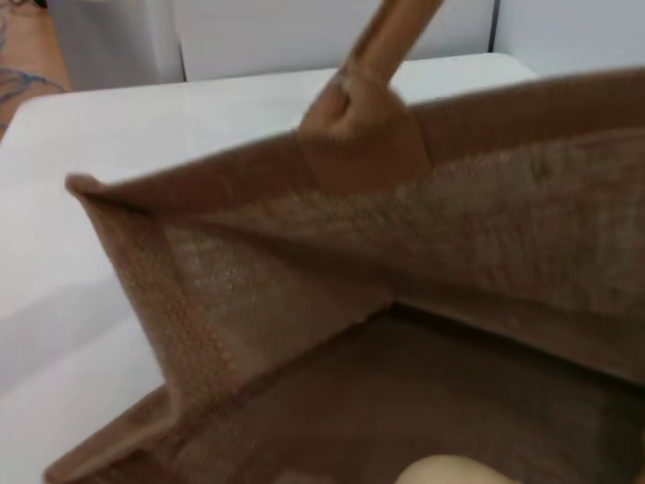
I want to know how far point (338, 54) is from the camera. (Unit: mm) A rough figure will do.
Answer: About 756 mm
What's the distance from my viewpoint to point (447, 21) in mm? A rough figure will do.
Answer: About 762 mm
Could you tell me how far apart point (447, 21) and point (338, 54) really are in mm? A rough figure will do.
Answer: About 143 mm
